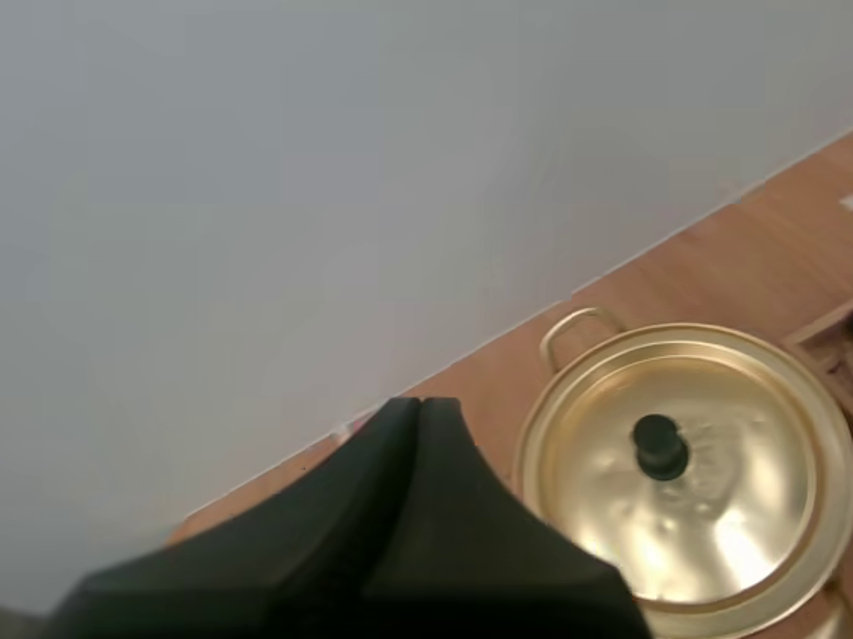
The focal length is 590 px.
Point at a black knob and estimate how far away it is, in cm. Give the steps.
Pixel: (661, 449)
Opposite edges: (644, 417), (674, 478)
Apparent size = √((674 - 644)² + (478 - 417)²) = 68 px
Real size ≈ 3.4 cm
Depth = focal length × real size / apparent size = 590 × 3.4 / 68 = 29.5 cm
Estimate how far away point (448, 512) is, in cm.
7.0
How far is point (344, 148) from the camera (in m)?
0.364
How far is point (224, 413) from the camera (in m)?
0.464
